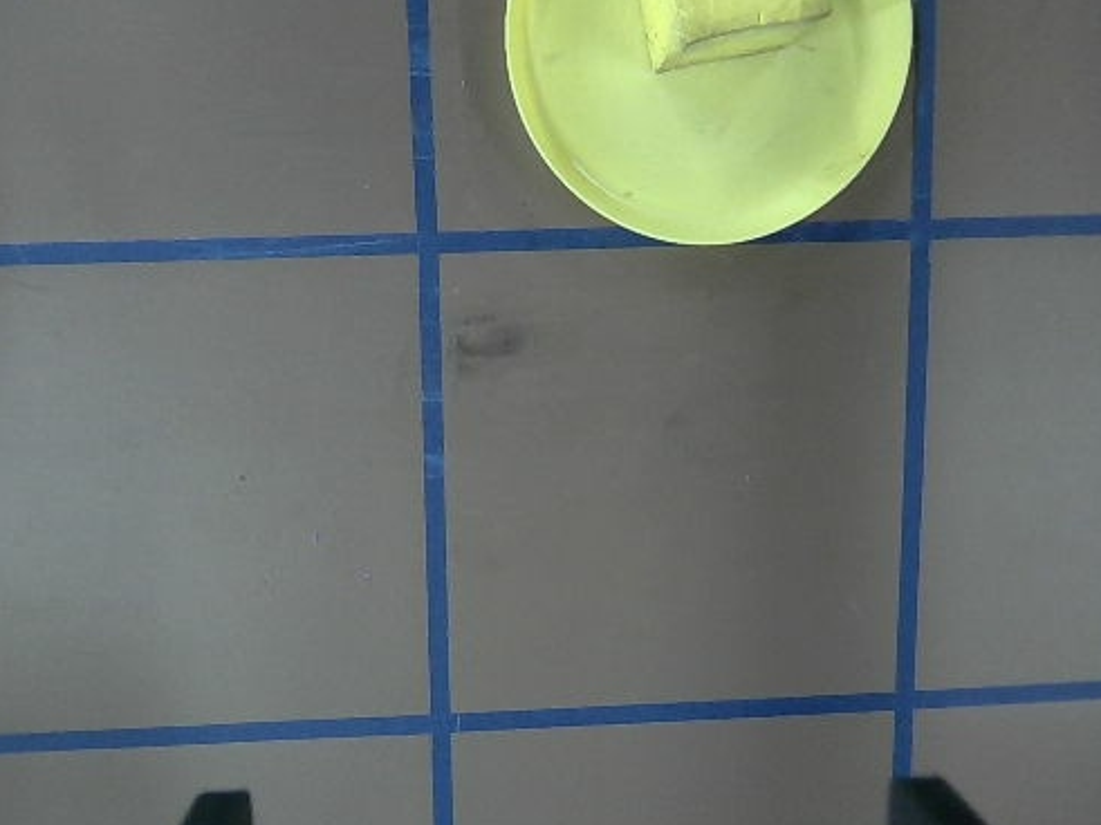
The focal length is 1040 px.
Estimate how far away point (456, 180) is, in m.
0.49
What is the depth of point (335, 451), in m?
0.50
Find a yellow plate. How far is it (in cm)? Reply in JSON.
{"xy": [660, 153], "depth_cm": 48.6}
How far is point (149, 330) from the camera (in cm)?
49.1
